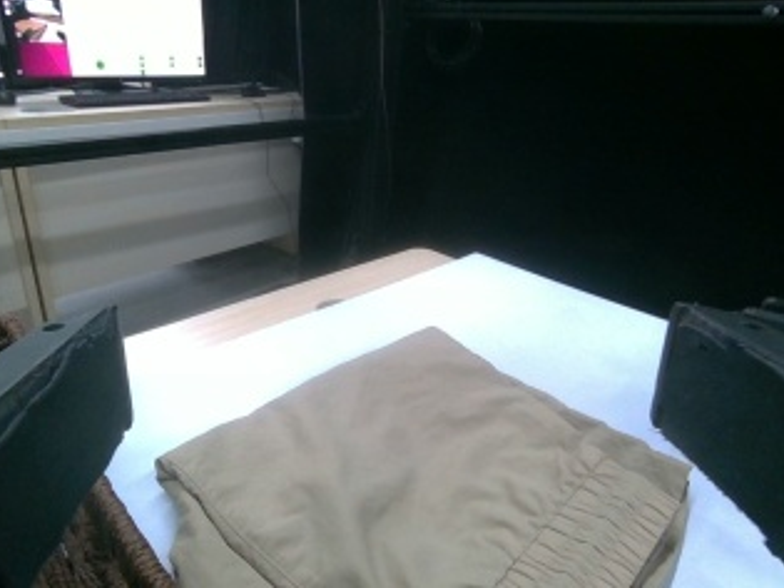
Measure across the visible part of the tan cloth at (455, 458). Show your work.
Real size ≈ 34.1 cm
Endpoints: (160, 458), (670, 458)
Size in the image = 670 − 160 = 510 px
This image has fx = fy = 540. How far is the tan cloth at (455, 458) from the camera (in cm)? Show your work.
Depth = focal length × real size ÷ size in the image = 540 × 34.1 ÷ 510 = 36.1 cm
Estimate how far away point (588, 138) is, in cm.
104.7
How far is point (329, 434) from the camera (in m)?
0.384
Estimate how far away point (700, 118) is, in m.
0.883
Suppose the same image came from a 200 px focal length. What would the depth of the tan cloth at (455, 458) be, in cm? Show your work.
Depth = focal length × real size ÷ size in the image = 200 × 34.1 ÷ 510 = 13.4 cm
